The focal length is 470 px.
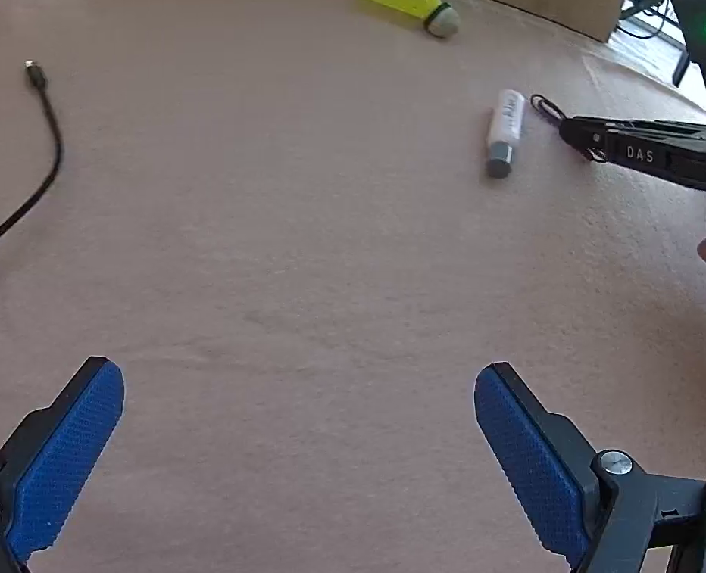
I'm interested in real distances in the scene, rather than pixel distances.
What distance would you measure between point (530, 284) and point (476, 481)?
10.3 cm

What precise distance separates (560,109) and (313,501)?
314 millimetres

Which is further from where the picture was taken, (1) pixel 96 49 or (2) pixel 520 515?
(1) pixel 96 49

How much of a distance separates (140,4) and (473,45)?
0.263m

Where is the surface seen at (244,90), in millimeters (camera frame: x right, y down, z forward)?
(-61, -112, 245)

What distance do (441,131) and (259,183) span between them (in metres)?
0.118

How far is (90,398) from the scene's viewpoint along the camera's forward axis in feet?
0.293

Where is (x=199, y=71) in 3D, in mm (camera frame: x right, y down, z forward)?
(-90, -127, 245)

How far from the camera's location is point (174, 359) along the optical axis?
16.9cm

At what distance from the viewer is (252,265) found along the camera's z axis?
19.5 cm

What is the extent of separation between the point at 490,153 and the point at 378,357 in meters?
0.137

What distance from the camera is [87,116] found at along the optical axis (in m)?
0.210

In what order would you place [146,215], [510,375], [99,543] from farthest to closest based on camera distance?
[146,215] → [99,543] → [510,375]

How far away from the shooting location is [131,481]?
143 mm

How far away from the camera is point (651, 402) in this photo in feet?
0.692

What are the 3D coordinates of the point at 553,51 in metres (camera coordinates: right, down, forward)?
(0.194, -0.211, 0.366)

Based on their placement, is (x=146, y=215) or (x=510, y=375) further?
(x=146, y=215)

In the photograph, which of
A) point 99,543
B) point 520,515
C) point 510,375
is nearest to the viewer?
point 510,375

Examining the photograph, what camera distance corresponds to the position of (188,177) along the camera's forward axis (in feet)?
0.682

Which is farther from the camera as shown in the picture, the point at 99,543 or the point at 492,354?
the point at 492,354

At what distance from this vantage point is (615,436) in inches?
7.75

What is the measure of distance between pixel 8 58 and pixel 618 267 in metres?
0.411

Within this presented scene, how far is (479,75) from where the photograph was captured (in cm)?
30.9
